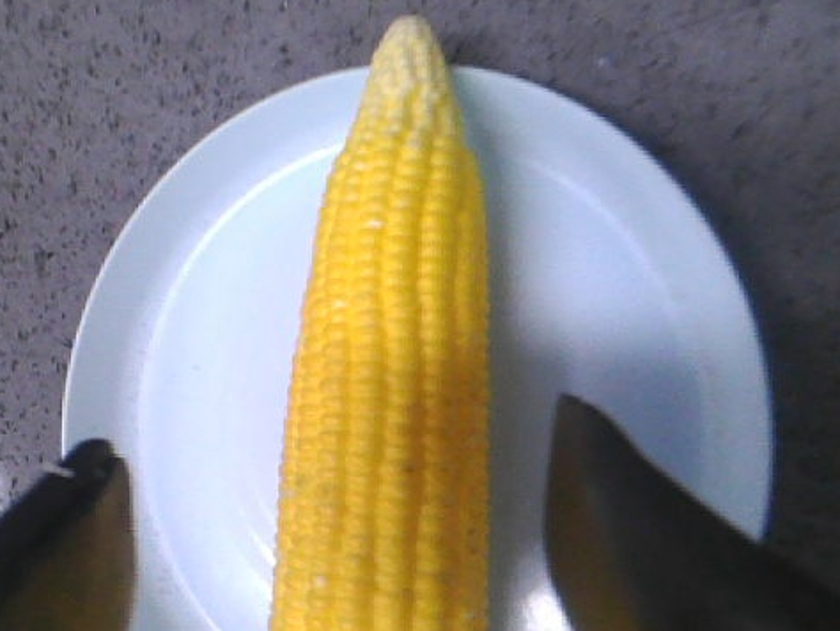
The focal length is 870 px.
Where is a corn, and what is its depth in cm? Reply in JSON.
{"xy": [380, 578], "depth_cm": 18.1}
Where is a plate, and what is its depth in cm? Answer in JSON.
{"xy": [621, 309], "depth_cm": 21.3}
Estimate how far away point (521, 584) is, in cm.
21.3
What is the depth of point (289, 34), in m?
0.269
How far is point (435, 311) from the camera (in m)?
0.193
